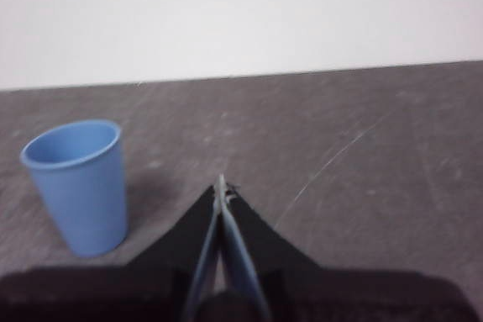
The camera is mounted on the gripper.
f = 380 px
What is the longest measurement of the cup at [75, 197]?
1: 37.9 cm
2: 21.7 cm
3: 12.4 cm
3
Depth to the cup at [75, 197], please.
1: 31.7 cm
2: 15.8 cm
1
